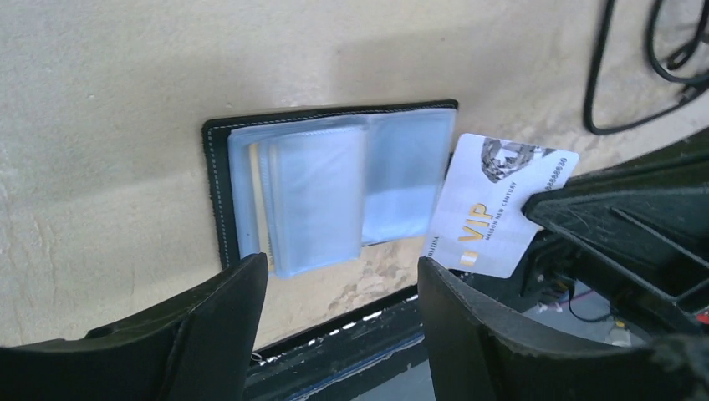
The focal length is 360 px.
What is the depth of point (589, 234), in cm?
17.0
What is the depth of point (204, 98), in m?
0.164
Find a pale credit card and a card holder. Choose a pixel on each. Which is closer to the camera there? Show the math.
Pale credit card: pixel (503, 170), depth ≈ 16.4 cm
Card holder: pixel (326, 175), depth ≈ 20.1 cm
Depths: 16.4 < 20.1
Answer: pale credit card
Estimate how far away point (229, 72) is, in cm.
16.4
